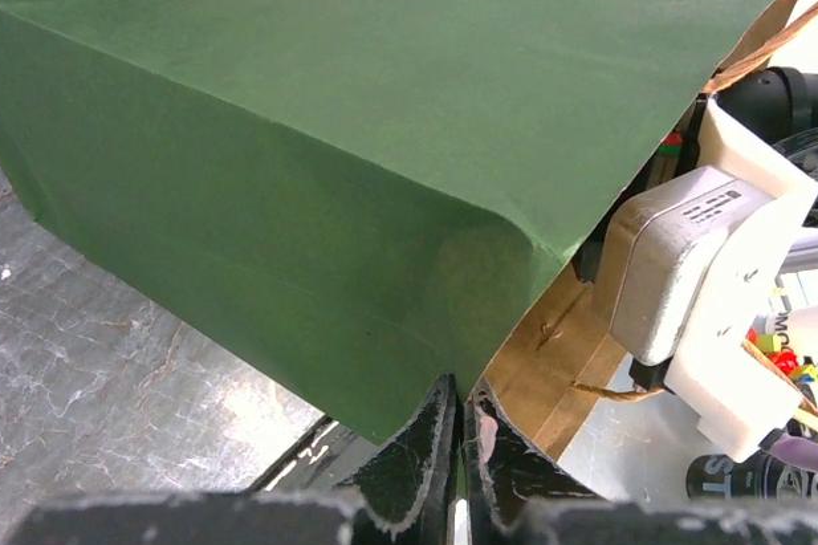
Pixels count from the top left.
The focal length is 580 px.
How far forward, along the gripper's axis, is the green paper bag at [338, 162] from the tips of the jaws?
About 2.4 centimeters, forward only.
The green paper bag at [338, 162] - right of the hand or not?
no
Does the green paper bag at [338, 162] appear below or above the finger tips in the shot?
In the shot, the green paper bag at [338, 162] is above the finger tips.
